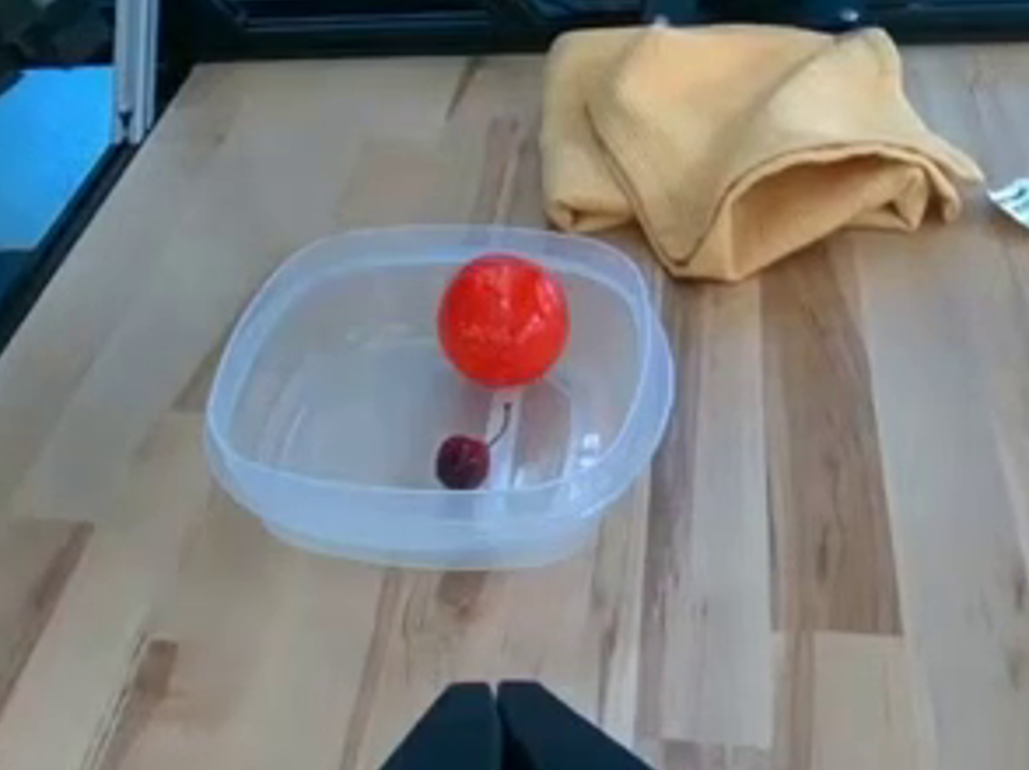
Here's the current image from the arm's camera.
### How wide is the orange toy fruit near (502, 316), for grasping purposes, in inches?
I'd estimate 2.1 inches.

